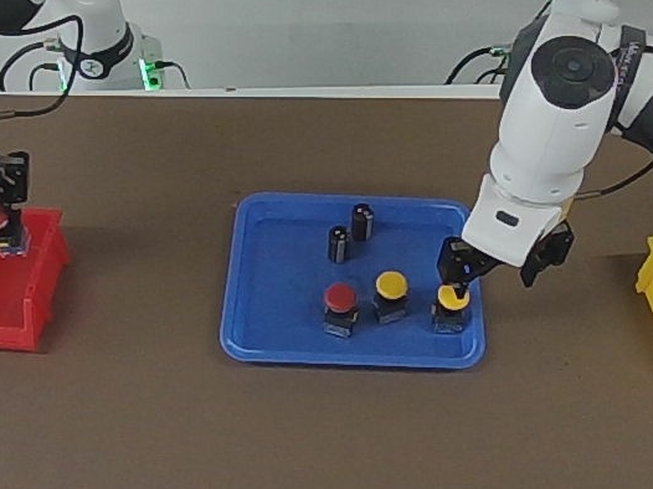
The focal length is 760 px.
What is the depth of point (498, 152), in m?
0.706
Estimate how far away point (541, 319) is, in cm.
101.2
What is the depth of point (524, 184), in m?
0.692
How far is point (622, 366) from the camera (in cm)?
96.7
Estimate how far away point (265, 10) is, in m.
1.855
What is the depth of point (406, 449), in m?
0.903
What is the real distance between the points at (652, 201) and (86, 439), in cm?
85.1
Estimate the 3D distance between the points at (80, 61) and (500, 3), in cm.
105.7
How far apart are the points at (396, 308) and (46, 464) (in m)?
0.460
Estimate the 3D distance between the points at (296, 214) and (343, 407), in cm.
30.1
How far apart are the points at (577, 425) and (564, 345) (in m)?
0.109
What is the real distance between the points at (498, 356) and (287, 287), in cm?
29.2
